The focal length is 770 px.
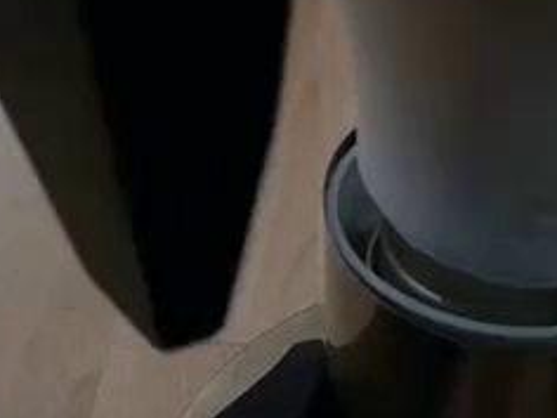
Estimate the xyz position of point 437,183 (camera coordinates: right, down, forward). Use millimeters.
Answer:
(14, -2, 64)

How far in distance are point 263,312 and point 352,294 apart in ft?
0.34

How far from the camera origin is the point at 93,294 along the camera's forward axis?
7.33 inches

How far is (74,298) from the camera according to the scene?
185 mm

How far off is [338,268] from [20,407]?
10.9 centimetres

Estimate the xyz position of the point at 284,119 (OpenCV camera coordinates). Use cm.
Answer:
(0.3, -2.7, 23.7)

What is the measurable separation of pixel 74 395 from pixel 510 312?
0.384 feet

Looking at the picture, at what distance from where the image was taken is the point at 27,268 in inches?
7.63

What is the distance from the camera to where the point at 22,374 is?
0.17 meters

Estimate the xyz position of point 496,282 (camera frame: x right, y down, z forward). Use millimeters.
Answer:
(20, 7, 69)

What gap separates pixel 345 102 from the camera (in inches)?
9.60

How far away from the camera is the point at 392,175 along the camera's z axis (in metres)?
0.07

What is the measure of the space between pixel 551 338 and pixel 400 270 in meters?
0.02

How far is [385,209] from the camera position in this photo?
72mm

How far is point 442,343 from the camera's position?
0.07 meters

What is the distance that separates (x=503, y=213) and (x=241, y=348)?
0.11 meters

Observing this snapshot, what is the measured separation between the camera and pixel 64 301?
0.18m
